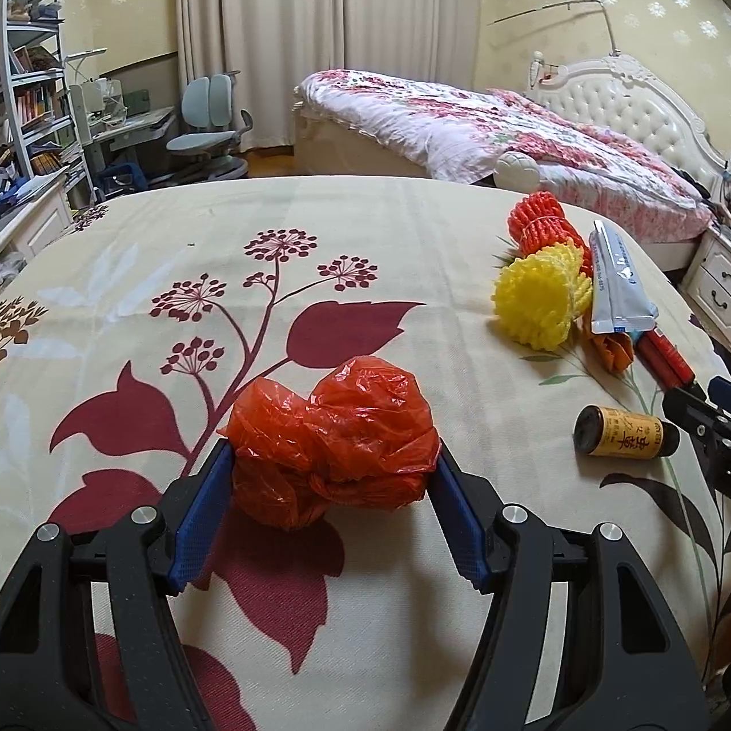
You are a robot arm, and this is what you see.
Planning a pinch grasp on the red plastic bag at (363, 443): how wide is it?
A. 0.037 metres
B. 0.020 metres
A. 0.037 metres
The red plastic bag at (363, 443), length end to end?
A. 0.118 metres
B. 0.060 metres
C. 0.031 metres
B. 0.060 metres
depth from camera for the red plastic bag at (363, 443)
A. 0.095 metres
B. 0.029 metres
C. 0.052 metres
A. 0.095 metres
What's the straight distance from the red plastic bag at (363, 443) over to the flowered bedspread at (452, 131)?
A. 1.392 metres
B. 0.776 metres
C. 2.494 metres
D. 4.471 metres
B. 0.776 metres
